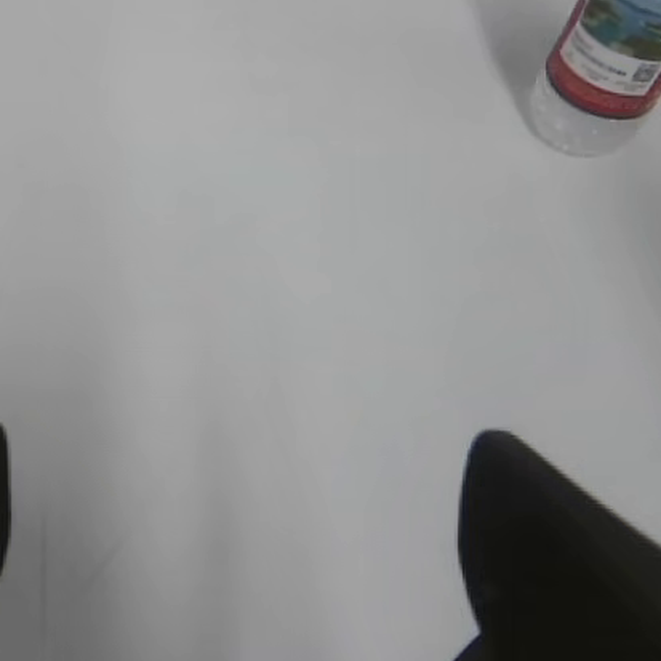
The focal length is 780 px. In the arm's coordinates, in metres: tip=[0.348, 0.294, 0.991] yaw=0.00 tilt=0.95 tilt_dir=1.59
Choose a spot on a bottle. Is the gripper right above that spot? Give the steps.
Bottle: pixel (624, 42)
Where the gripper would land: (249, 650)
Offset right in the picture ≈ 0.181 m
Offset up in the picture ≈ 0.257 m
Picture right, in the arm's axes = (cos(yaw), sin(yaw)) = (cos(0.00), sin(0.00)) = (1.000, 0.000)
Picture up, in the arm's axes = (-sin(yaw), cos(yaw)) = (0.000, 1.000)
Move = offset right × picture right + offset up × picture up = 0.181 × (1.000, 0.000) + 0.257 × (0.000, 1.000) = (0.181, 0.257) m
New position = tip + move = (0.348, 0.294) + (0.181, 0.257) = (0.529, 0.551) m
Length of the move = √(0.181² + 0.257²) = 0.314 m
Lined up (within 0.02 m)? 0.314 ≥ 0.02, so no
